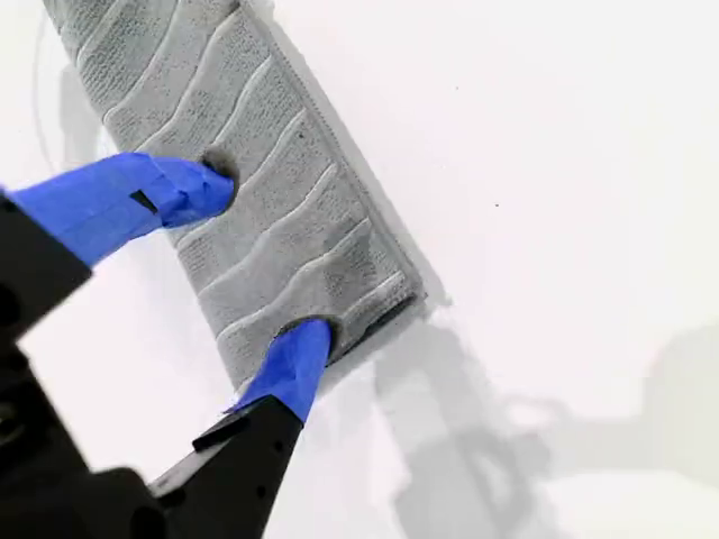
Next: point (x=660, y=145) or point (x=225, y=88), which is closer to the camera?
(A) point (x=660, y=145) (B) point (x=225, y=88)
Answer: (A) point (x=660, y=145)
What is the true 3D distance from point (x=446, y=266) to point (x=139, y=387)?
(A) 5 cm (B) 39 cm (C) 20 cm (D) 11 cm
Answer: (C) 20 cm
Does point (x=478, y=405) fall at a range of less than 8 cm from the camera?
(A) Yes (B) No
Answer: (B) No
